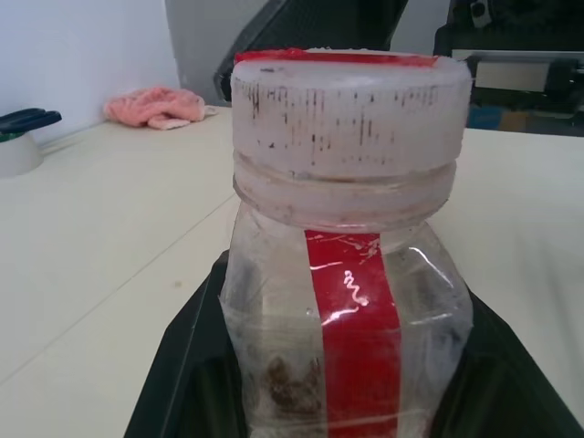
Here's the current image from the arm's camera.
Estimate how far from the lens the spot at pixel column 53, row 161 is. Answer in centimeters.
53.1 centimeters

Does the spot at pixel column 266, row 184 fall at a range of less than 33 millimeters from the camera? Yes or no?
no

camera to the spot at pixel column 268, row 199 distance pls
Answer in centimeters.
6.0 centimeters

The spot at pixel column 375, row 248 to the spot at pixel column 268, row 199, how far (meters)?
0.020 meters

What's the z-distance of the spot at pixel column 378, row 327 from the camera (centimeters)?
5.6 centimeters

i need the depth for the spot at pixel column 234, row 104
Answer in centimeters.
6.1 centimeters

